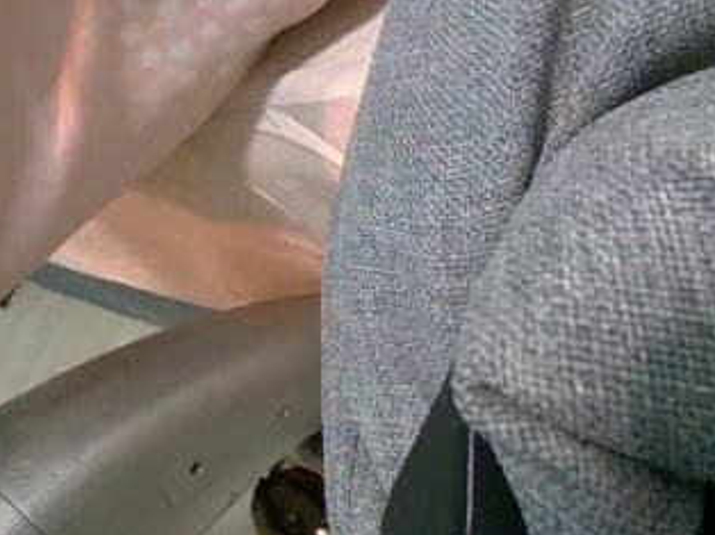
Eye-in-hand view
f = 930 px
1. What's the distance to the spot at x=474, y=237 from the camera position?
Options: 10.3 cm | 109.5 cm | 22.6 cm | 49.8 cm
10.3 cm
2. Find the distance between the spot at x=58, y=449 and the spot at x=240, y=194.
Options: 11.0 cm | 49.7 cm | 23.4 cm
11.0 cm
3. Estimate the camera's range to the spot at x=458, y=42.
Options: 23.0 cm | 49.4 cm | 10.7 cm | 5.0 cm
10.7 cm
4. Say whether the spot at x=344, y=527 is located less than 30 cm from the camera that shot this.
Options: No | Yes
Yes
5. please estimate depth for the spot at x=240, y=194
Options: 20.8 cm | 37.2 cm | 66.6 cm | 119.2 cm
37.2 cm
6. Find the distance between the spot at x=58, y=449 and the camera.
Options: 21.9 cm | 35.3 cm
35.3 cm
